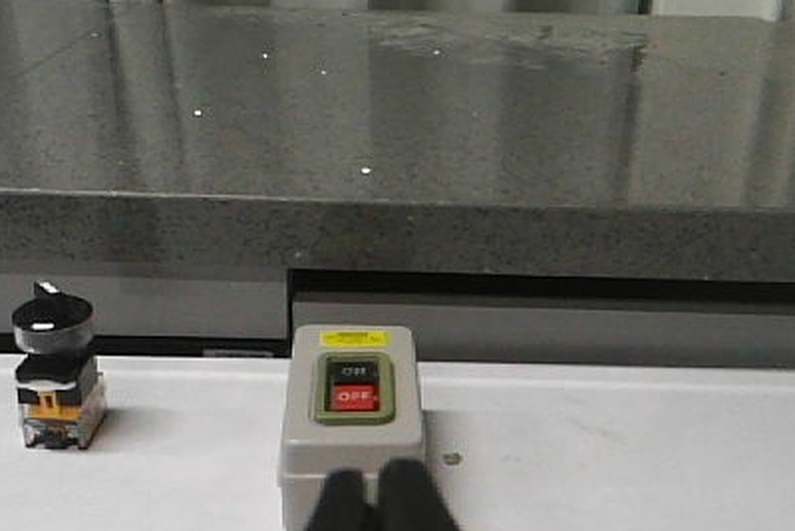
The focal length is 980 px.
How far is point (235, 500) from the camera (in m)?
0.426
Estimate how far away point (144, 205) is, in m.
0.498
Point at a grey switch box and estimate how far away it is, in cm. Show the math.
Position in the image: (354, 404)
Edge pixels: (283, 431), (424, 431)
Size in pixels = 424 − 283 = 141 px
Physical size ≈ 5.6 cm
Depth = focal length × physical size / size in pixels = 980 × 5.6 / 141 = 38.9 cm
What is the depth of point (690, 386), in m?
0.523
